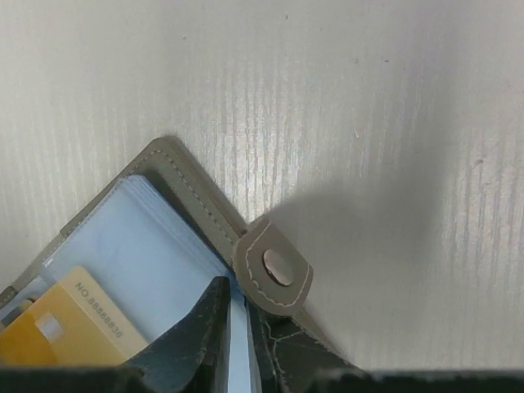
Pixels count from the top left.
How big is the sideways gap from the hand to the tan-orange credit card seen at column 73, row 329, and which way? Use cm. left 6.4 centimeters
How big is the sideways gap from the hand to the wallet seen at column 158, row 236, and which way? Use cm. left 2.8 centimeters
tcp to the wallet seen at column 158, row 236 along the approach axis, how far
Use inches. approx. 0.8 inches
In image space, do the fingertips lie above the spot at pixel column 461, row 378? yes
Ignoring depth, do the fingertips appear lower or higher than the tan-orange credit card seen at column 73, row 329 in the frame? higher
